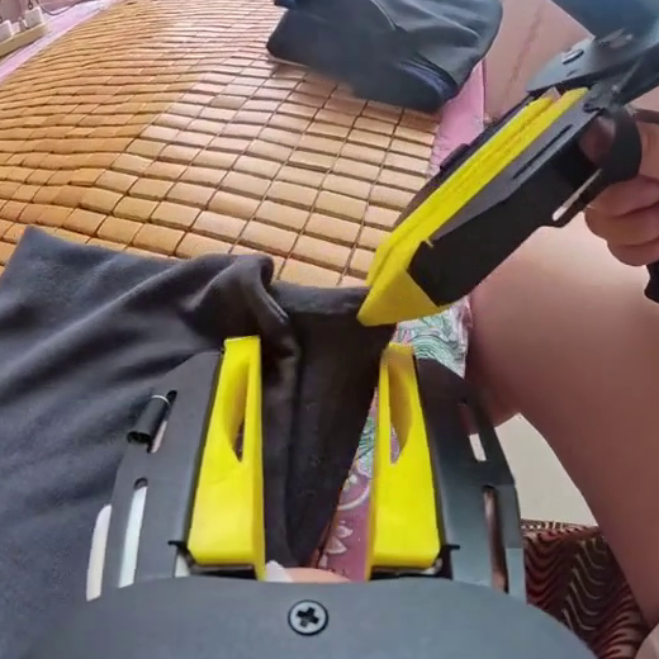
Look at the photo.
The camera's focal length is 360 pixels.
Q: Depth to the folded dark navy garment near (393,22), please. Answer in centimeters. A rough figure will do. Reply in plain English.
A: I'd estimate 36 centimeters.
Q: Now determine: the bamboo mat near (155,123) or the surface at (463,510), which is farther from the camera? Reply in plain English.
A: That's the bamboo mat near (155,123).
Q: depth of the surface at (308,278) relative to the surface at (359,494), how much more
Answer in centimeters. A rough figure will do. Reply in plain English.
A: Around 7 centimeters, I think.
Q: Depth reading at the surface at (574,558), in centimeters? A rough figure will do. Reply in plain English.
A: That's 30 centimeters.
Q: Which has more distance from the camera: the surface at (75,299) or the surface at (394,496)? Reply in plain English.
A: The surface at (75,299), it's more distant.
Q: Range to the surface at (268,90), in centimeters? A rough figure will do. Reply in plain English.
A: Estimated at 43 centimeters.
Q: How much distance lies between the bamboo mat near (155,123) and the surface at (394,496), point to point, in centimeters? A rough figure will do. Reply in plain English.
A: Just about 51 centimeters.
